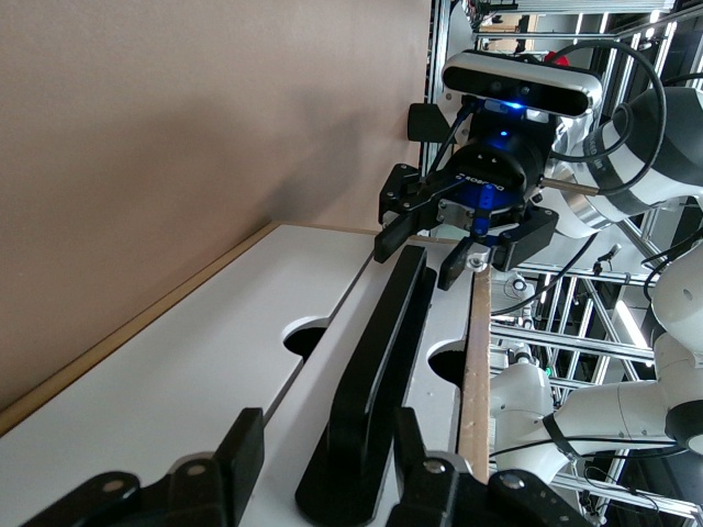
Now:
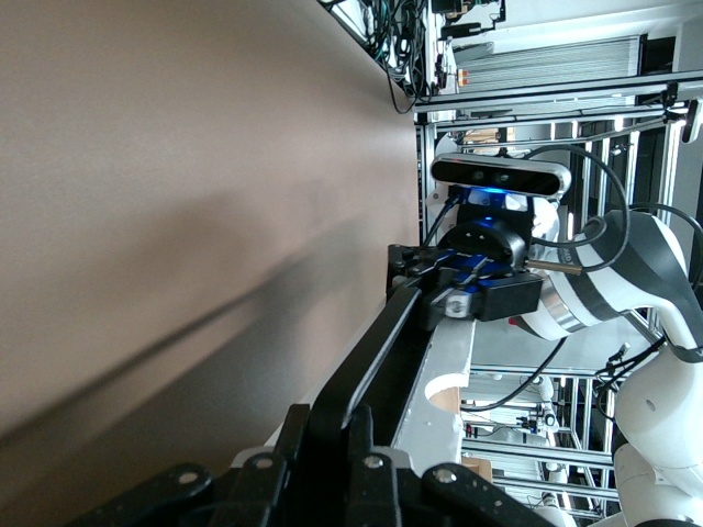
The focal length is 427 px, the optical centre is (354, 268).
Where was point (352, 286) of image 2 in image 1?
[348, 97]
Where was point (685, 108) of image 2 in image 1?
out of view
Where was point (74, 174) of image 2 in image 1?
out of view
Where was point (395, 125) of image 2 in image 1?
out of view
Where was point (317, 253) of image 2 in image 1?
[311, 22]
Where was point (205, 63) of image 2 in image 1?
out of view
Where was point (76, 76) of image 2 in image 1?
out of view
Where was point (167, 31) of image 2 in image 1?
out of view
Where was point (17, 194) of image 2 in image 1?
out of view
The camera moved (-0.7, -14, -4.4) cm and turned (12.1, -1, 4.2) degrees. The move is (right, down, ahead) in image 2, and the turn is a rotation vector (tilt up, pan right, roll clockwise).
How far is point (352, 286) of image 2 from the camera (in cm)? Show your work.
Same point in image 1: (348, 97)
Lens distortion: small
With the camera's turn undone = (348, 97) rotated by (-12.1, 1, -4.2) degrees = (347, 195)
Shift in y = 195 - 286 = -91 px
Pixels from centre = 195 - 268 = -73 px
Depth = (focal length * move down - pixels from centre * move ahead) / shift = (427 * (-14) - (-73) * (-4.4)) / (-91) = (-5978 - 321.2) / (-91) = -6299.2 / (-91) = 69.2 cm
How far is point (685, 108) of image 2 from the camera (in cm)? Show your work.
Same point in image 1: out of view, so can't triangulate
Depth by eye ~ 125.7 cm
